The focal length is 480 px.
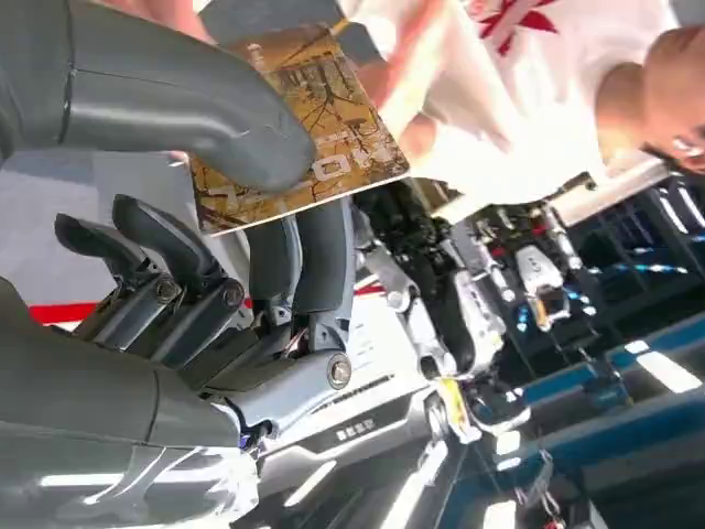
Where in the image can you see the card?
(303, 132)

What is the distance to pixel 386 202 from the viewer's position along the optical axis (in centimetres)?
206.2

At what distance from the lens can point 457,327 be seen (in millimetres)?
1835

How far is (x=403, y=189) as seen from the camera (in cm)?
214.6

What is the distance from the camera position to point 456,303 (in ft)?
6.16

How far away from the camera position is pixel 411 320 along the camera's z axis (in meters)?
1.81

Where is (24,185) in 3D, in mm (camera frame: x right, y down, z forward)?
(-1313, -317, 1786)

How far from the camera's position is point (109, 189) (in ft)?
4.52

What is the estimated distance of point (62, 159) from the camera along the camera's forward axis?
5.932 ft

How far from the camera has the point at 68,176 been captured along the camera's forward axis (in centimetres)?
190.6
